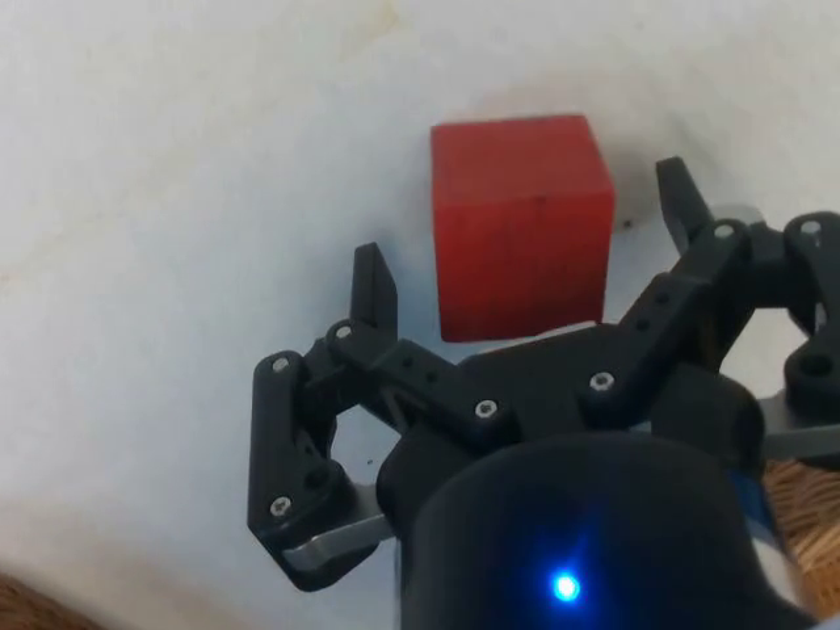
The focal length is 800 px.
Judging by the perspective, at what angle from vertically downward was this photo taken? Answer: 37 deg
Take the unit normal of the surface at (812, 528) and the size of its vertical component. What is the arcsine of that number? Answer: 88 deg
